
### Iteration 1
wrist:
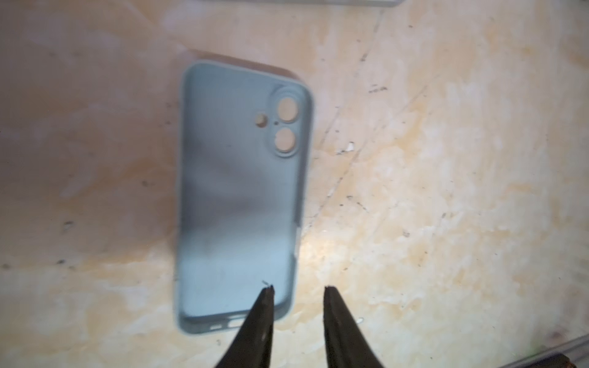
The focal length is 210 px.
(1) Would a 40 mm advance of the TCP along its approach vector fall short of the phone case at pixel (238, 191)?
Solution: yes

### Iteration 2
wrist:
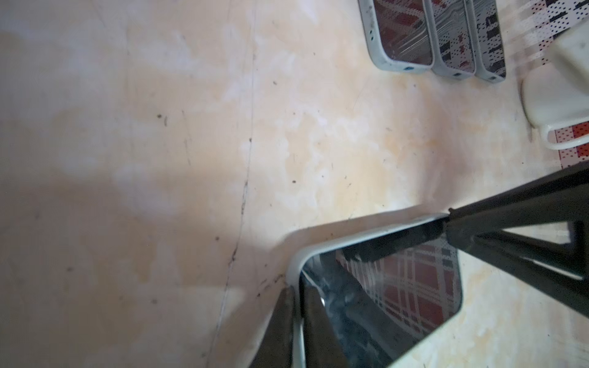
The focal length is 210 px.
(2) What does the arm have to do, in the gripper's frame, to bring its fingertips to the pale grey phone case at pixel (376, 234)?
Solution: The move is 47 mm right, 6 mm up and 36 mm forward.
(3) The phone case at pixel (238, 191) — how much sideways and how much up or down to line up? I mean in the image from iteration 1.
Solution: Just 36 mm left and 24 mm up.
